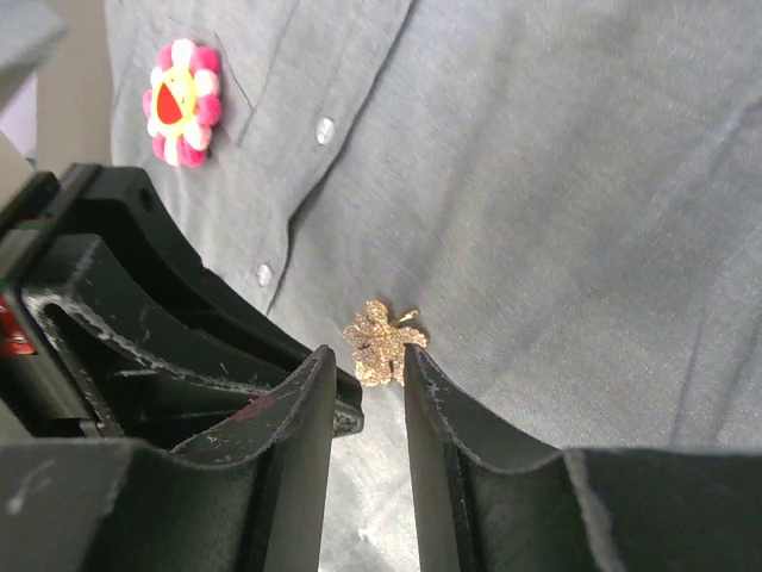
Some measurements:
Which way would a fan aimed from the pink flower brooch at x=181, y=101 at the small gold glittery brooch at x=376, y=339 push the air, left or right as seen by the camera?
right
Should a planner that only sees the right half of the picture be able to grasp the pink flower brooch at x=181, y=101?
no
If the picture loses rows of pixels from its top, does the small gold glittery brooch at x=376, y=339 outlast the pink flower brooch at x=181, y=101?
yes
